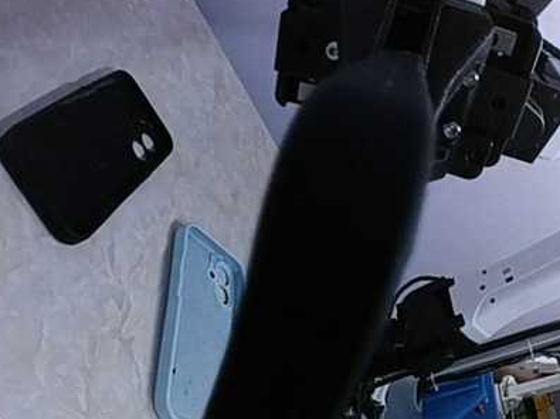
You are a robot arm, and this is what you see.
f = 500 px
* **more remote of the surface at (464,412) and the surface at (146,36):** The surface at (464,412)
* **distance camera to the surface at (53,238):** 9.9 in
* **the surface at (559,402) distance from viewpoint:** 133.9 in
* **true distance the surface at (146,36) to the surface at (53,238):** 9.8 in
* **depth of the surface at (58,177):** 10.5 in
